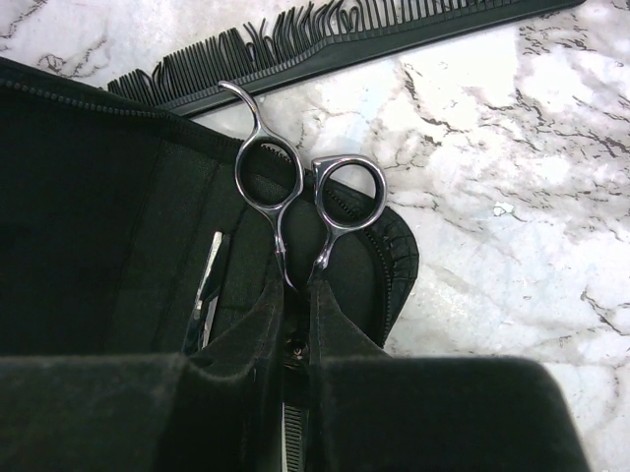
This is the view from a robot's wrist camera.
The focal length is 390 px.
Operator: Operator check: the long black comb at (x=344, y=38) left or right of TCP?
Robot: It's right for the long black comb at (x=344, y=38).
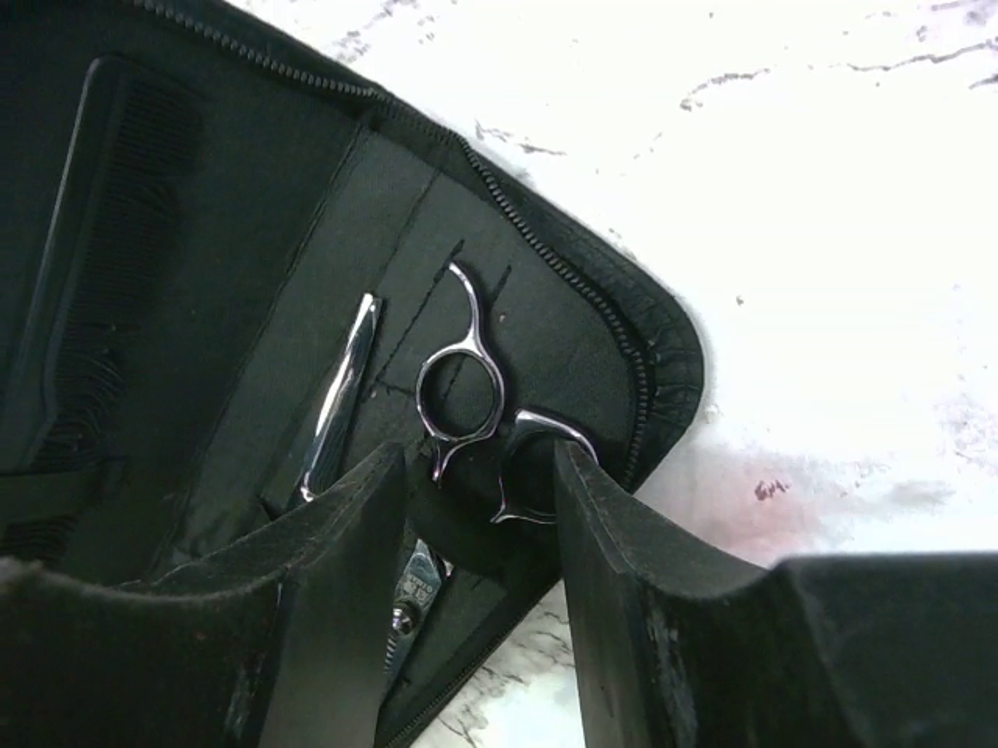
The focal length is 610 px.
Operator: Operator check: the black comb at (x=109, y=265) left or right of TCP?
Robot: It's left for the black comb at (x=109, y=265).
